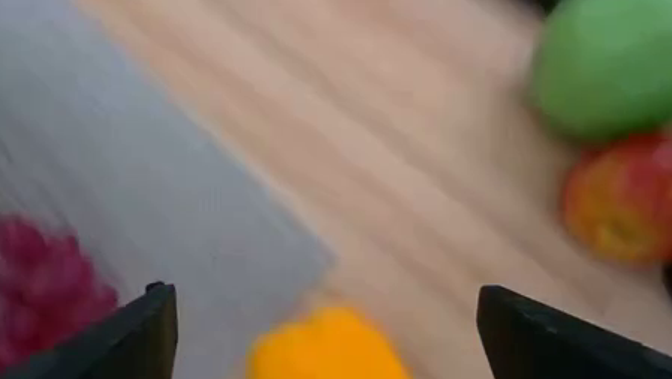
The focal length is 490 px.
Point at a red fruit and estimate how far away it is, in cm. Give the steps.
Position in the image: (18, 238)
Edges: (18, 216), (18, 264)
Apparent size = 264 - 216 = 48 px
Real size ≈ 2.4 cm
Depth = focal length · real size / apparent size = 490 · 2.4 / 48 = 24.5 cm
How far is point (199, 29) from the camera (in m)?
0.304
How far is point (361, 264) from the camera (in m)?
0.265
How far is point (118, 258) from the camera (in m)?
0.267
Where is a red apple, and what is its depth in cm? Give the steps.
Position in the image: (644, 186)
Edges: (642, 135), (642, 262)
Apparent size = 262 - 135 = 127 px
Real size ≈ 6.1 cm
Depth = focal length · real size / apparent size = 490 · 6.1 / 127 = 23.5 cm
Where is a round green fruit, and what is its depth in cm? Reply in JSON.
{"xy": [627, 62], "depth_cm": 22.5}
